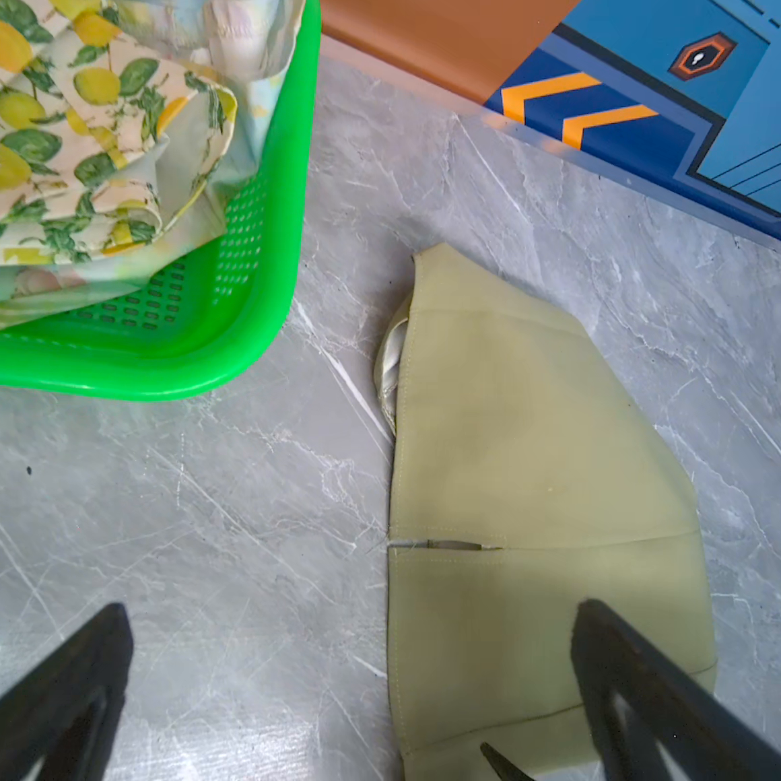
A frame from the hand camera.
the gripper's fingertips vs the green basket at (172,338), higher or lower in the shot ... lower
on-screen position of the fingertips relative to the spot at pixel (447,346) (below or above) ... below
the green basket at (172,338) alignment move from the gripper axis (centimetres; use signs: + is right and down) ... (-11.3, 2.1)
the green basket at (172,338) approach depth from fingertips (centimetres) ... 19.3
